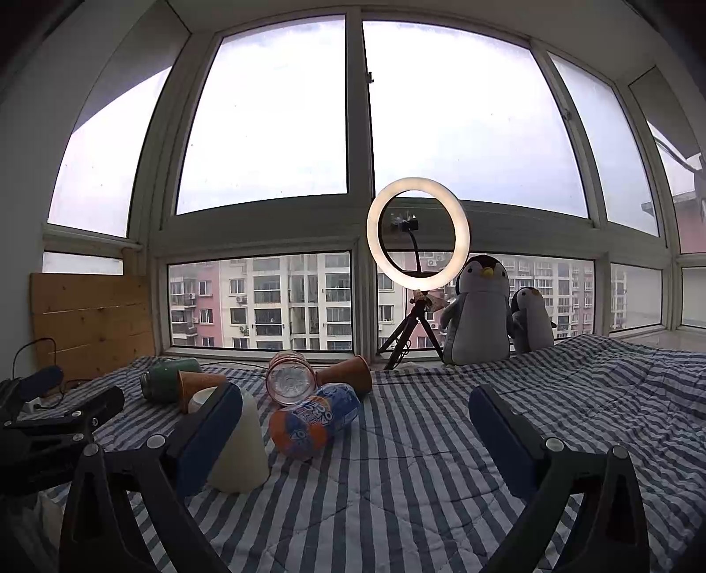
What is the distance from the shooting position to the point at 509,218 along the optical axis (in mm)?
667

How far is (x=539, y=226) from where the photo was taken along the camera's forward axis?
2.194 feet

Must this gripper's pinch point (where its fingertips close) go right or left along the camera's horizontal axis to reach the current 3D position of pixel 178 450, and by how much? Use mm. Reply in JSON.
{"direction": "left", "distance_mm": 53}

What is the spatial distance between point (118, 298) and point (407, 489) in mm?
843

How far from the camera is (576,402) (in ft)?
1.029

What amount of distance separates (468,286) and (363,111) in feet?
2.000

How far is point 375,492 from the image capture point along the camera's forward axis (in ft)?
0.714

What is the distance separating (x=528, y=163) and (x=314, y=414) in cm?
101.6

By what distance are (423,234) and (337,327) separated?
0.355 metres

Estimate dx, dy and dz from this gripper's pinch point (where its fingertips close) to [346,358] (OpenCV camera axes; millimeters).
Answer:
(-19, 105, 616)

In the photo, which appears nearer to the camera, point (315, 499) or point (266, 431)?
point (315, 499)

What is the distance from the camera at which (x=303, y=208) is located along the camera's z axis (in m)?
0.698

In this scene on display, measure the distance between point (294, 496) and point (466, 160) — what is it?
936 mm

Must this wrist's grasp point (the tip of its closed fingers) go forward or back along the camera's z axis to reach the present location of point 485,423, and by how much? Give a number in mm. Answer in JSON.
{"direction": "back", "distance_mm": 45}

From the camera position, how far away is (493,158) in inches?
28.57

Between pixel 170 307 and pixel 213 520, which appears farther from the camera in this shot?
pixel 170 307

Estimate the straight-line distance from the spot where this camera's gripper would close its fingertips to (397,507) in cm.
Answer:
16.0

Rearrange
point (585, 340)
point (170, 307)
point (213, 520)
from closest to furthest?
point (213, 520), point (585, 340), point (170, 307)

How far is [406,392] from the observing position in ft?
1.585

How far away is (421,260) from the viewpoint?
0.673m

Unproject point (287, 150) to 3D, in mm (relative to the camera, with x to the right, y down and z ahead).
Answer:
(-200, -479, 715)

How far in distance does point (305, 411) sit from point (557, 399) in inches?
16.04

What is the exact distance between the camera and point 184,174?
73.2 centimetres

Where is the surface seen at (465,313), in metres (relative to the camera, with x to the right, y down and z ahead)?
(0.284, 0.016, 0.650)

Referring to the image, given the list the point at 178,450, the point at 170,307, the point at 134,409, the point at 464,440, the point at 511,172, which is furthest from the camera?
the point at 170,307

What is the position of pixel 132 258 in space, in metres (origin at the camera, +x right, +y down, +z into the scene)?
(-0.718, -0.158, 0.660)
